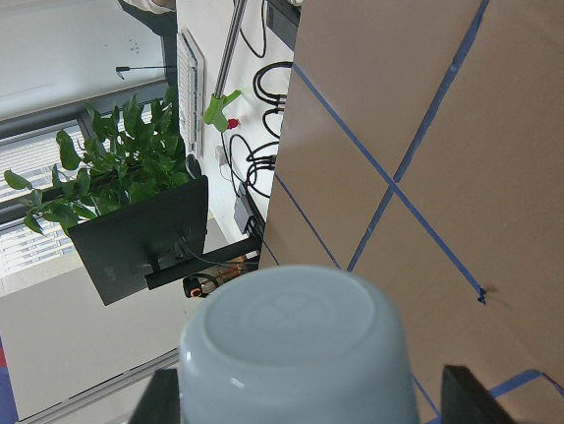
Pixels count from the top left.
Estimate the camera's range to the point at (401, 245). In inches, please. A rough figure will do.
23

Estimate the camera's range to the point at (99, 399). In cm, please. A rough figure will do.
123

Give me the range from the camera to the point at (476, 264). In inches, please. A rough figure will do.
18

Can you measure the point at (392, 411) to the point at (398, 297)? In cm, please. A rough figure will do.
53

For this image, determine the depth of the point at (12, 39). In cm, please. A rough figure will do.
319

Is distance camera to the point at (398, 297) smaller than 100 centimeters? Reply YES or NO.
YES.

